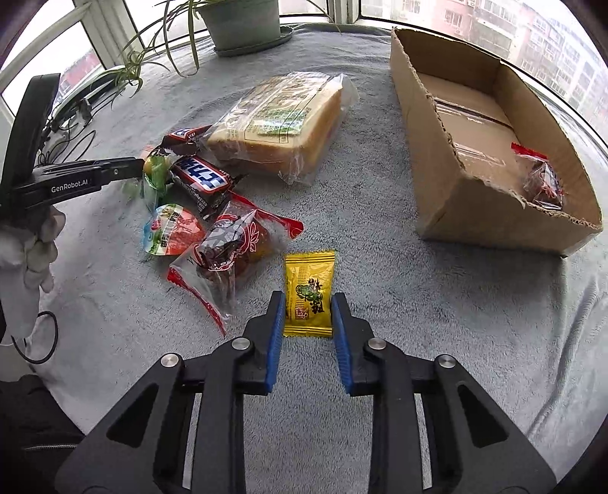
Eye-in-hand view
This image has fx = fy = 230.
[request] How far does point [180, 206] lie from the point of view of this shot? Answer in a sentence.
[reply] From the lens, point [180, 206] is about 15.0 cm away.
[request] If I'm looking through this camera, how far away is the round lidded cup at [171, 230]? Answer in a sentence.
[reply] The camera is separated from the round lidded cup at [171, 230] by 13.8 cm.
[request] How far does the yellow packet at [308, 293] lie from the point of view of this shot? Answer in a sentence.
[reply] The yellow packet at [308, 293] is at a depth of 12.0 cm.
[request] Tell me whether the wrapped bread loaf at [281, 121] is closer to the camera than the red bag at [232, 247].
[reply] No
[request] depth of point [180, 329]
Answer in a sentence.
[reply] The range from the camera to point [180, 329] is 12.6 cm.
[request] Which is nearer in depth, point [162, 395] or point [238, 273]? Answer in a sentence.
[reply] Between point [162, 395] and point [238, 273], the lens is nearest to point [162, 395].
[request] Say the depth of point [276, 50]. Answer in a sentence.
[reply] Point [276, 50] is at a depth of 28.5 cm.
